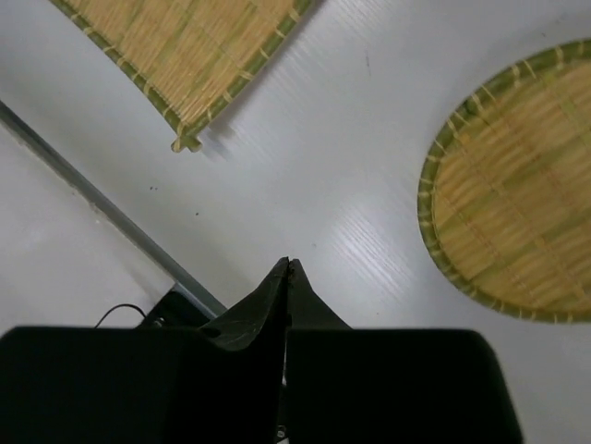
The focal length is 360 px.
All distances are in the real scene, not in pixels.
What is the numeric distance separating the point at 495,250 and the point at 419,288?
66mm

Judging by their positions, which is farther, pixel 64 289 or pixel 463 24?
pixel 64 289

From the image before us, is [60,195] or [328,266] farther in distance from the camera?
[60,195]

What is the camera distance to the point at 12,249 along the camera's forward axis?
40.0 centimetres

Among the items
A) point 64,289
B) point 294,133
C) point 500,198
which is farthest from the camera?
point 64,289

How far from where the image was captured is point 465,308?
28.7cm

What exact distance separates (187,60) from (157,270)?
0.648 feet

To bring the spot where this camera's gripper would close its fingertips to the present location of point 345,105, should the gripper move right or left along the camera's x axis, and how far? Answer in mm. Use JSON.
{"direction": "right", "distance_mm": 35}

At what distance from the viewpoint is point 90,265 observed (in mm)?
375

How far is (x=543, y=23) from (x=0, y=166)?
1.519 feet

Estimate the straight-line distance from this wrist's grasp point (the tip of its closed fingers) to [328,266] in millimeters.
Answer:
160

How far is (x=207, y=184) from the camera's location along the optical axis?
0.30 metres

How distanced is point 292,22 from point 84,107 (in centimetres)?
19.8

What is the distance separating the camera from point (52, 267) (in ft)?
1.29

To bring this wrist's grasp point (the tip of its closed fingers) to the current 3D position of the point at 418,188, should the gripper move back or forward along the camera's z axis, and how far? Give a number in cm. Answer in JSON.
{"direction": "forward", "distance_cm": 9.5}

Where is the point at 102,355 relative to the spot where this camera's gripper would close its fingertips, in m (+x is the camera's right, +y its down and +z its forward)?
(-0.012, -0.007, -0.117)

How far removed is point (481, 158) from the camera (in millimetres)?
229

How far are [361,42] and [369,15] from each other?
0.02 m

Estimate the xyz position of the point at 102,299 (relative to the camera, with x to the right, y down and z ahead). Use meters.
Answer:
(-0.220, 0.087, 0.393)

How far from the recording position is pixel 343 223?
0.936 ft

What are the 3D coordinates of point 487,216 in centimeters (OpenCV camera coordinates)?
(12.3, -0.2, 24.2)

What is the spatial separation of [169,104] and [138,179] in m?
0.09

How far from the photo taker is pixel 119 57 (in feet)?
0.89

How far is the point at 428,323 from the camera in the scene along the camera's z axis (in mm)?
302

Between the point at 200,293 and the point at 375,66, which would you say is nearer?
the point at 375,66

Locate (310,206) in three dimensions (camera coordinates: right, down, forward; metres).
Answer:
(0.005, -0.010, 0.287)

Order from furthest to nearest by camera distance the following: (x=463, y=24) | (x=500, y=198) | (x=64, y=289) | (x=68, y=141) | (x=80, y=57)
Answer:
(x=64, y=289) > (x=68, y=141) > (x=80, y=57) > (x=500, y=198) > (x=463, y=24)
